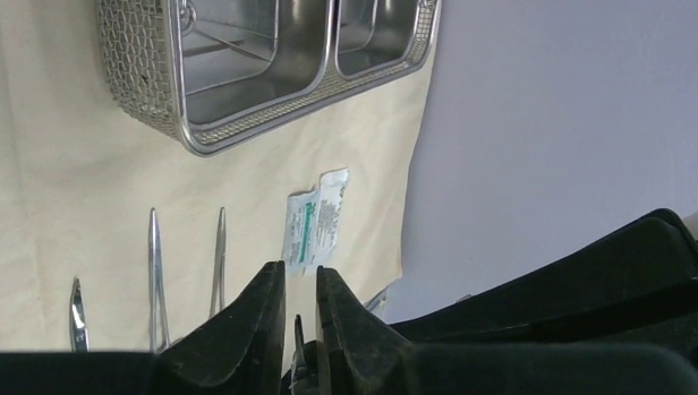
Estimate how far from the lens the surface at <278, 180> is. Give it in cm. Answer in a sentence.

The surface at <278, 180> sits about 45.5 cm away.

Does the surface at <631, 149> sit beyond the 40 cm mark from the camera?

yes

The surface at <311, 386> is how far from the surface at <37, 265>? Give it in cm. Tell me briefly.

Somewhere around 20.0 cm.

